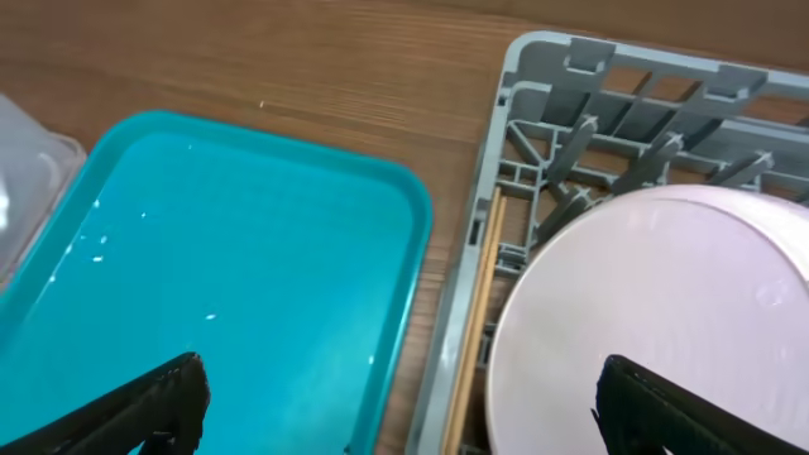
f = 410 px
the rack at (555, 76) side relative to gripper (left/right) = Right
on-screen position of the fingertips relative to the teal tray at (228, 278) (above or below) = Below
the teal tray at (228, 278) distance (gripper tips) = 26.6 cm
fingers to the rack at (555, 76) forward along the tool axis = 24.8 cm
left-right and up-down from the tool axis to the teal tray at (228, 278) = 13.8 cm to the left; 10.1 cm down
